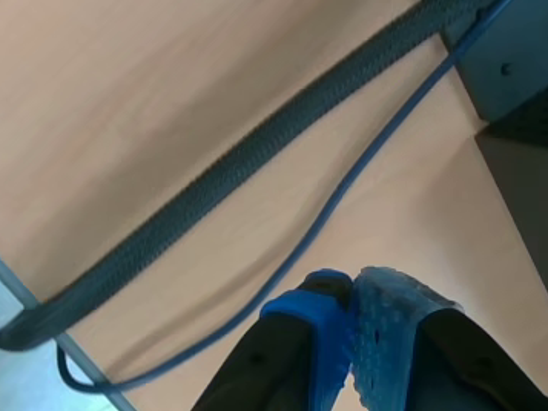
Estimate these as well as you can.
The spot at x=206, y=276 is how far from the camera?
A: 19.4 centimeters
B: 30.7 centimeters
B

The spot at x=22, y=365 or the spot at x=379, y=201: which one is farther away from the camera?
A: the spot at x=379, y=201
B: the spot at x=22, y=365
B

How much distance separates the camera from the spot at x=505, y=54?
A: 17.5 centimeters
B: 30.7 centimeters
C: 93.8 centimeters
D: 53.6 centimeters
B

